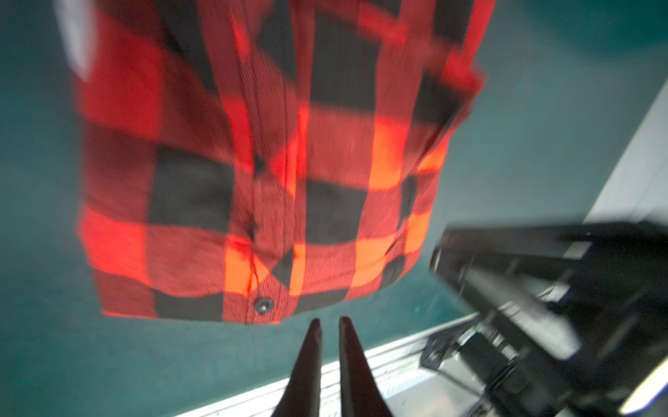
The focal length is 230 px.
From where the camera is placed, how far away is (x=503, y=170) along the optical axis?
0.279m

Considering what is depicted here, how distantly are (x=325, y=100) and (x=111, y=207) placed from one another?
12.2cm

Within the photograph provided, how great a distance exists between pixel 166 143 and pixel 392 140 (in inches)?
5.16

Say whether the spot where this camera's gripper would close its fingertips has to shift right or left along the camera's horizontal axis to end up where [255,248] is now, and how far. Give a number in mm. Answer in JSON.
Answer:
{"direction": "left", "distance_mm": 47}

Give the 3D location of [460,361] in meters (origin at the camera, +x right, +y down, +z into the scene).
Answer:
(0.225, 0.257, 0.408)

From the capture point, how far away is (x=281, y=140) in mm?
128

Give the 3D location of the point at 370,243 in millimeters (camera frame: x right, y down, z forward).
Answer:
(31, 29, 184)

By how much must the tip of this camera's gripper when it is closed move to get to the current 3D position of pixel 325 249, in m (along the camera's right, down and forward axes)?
(-0.004, -0.021, 0.073)

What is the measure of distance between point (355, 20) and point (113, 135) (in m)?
0.132

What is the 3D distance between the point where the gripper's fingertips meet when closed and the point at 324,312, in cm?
16.7

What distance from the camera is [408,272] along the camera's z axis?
28.4 cm

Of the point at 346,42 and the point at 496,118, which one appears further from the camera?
the point at 496,118

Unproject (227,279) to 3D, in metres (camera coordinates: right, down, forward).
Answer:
(-0.066, 0.044, 0.148)

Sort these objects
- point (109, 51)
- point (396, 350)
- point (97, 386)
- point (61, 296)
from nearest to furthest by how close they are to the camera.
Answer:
point (109, 51)
point (61, 296)
point (97, 386)
point (396, 350)

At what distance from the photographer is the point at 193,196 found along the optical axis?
0.128m

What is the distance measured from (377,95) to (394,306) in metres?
0.249

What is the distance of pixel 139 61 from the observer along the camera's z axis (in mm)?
106

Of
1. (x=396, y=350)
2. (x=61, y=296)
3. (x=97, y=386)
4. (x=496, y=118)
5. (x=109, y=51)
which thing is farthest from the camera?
(x=396, y=350)

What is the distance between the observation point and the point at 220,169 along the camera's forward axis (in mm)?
130

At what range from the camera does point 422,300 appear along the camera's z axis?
1.062 ft

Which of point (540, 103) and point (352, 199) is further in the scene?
point (540, 103)

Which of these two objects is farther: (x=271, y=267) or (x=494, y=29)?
(x=494, y=29)

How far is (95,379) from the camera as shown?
0.175 meters

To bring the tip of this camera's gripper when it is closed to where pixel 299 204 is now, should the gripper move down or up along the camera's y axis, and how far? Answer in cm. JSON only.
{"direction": "up", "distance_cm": 5.1}

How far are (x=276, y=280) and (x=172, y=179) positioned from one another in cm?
8.5

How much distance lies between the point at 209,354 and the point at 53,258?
0.133m

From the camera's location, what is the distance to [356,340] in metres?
0.082
